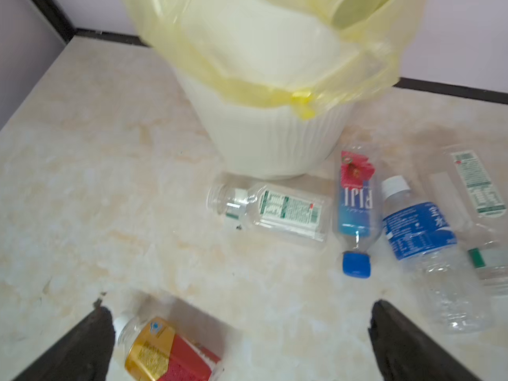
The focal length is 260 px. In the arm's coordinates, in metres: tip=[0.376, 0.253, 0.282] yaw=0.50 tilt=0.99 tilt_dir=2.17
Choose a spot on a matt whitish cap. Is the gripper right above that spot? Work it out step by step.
Matt whitish cap: at (394, 185)
Spot straight below the gripper: (272, 323)
Gap right in the picture: about 0.164 m
Gap up in the picture: about 0.139 m
Picture right, in the arm's axes = (cos(yaw), sin(yaw)) = (cos(0.50), sin(0.50)) = (0.878, 0.479)
Picture up, in the arm's axes = (-sin(yaw), cos(yaw)) = (-0.479, 0.878)
Move = gap right * picture right + gap up * picture up = 0.164 * (0.878, 0.479) + 0.139 * (-0.479, 0.878) = (0.077, 0.201) m
Target = tip + move = (0.376, 0.253) + (0.077, 0.201) = (0.453, 0.454) m
Length of the move = sqrt(0.077^2 + 0.201^2) = 0.215 m
Lined up (within 0.02 m)? 0.215 >= 0.02, so no
